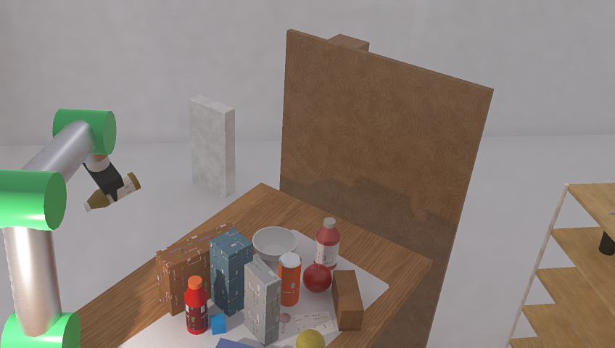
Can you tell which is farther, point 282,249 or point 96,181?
point 282,249

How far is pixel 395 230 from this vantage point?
1.756 metres

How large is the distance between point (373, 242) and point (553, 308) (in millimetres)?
971

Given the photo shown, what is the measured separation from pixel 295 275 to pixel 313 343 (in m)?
0.168

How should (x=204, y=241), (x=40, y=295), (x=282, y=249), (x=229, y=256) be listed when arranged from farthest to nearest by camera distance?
(x=282, y=249)
(x=204, y=241)
(x=229, y=256)
(x=40, y=295)

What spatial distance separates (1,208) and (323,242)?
749mm

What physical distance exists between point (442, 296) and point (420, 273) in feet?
4.214

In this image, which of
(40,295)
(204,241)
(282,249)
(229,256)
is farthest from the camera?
(282,249)

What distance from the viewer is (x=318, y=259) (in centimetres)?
149.6

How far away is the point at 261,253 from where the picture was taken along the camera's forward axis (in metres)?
1.483

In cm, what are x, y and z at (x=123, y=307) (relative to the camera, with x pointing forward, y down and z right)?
(135.8, 31.4, -43.3)

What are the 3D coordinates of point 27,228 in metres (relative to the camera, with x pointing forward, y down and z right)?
(1.000, 0.094, -0.486)

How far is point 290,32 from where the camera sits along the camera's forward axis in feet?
5.461

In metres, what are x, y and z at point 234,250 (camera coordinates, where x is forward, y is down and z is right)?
(1.264, 0.168, -0.160)

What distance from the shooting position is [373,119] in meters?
1.629

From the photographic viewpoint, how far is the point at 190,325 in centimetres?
128.8

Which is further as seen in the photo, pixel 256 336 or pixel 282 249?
pixel 282 249

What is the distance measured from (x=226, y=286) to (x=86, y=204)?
0.469 metres

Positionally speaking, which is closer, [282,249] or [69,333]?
[69,333]

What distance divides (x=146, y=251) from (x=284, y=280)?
1689mm

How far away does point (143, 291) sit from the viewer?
4.608 feet

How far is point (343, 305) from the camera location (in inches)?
51.72

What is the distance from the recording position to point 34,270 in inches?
40.68
